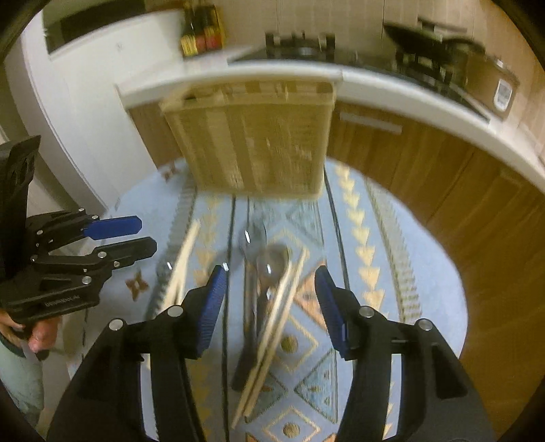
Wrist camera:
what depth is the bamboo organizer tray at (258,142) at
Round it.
21 cm
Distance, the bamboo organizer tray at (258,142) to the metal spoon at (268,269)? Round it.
14 cm
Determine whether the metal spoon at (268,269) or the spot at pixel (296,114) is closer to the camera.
The spot at pixel (296,114)
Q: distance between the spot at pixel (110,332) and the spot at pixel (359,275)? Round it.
23 cm
